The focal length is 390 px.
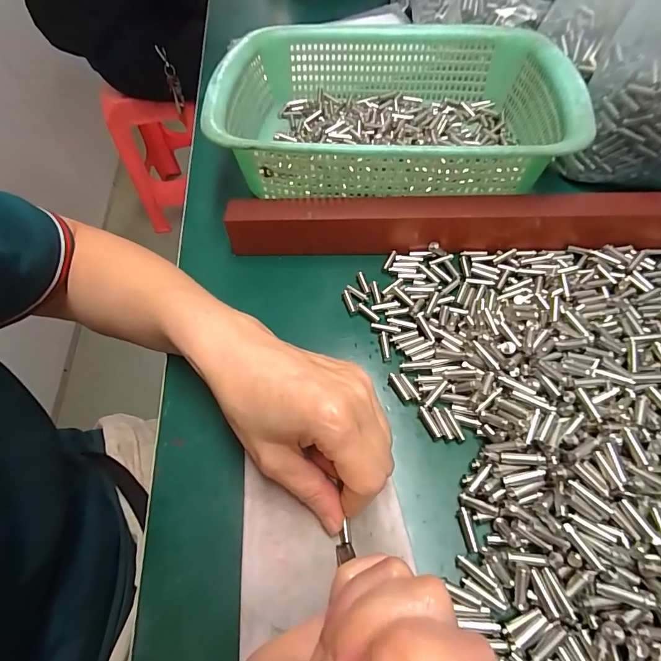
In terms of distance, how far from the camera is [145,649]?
0.608ft

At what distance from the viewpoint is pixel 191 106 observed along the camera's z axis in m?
1.214

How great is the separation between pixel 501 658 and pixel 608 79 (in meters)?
0.390

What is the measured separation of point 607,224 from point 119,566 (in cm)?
48.3

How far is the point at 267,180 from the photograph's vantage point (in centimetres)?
32.3

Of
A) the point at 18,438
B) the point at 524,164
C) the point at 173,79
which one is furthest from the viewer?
the point at 173,79

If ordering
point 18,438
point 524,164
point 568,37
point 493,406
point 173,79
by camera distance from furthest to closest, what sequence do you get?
point 173,79 → point 568,37 → point 524,164 → point 18,438 → point 493,406

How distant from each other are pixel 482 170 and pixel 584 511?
9.29 inches

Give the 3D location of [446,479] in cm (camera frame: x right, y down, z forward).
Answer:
(6.5, 8.4, 22.2)

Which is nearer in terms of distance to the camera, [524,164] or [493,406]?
[493,406]

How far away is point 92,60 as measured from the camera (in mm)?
1054

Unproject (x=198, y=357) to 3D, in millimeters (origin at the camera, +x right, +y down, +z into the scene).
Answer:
(-71, 15, 212)

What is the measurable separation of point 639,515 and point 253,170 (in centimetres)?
32.5

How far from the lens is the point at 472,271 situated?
0.303m

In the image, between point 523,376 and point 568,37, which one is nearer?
point 523,376

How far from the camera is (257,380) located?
0.637 feet

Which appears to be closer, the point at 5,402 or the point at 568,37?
the point at 5,402

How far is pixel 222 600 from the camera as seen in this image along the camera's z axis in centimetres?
19.4

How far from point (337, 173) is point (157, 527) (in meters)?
0.268

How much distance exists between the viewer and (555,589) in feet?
0.589

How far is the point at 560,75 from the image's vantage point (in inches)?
12.90

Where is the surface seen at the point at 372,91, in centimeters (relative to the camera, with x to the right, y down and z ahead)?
(4.7, -26.4, 43.4)

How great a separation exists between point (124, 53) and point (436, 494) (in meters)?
1.295
